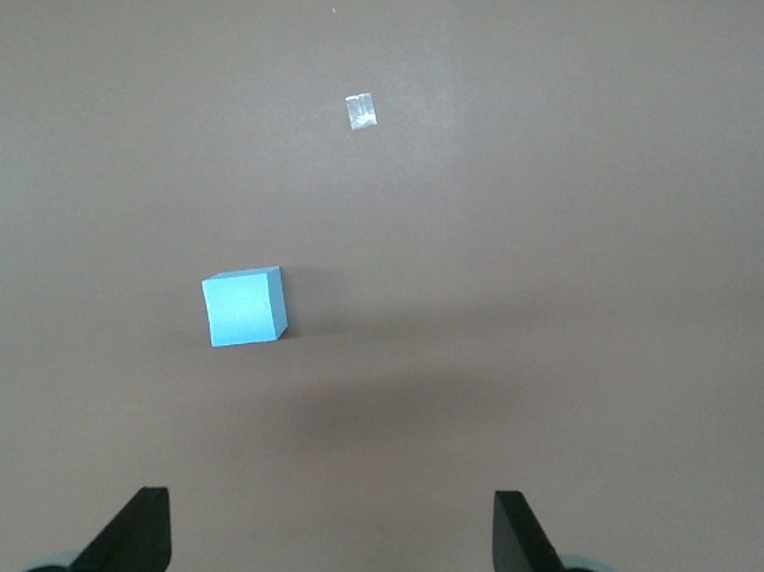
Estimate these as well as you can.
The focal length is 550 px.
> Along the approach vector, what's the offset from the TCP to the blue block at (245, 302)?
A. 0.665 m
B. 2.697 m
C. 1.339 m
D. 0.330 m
D. 0.330 m
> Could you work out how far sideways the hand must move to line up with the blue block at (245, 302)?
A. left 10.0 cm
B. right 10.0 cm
A. left 10.0 cm
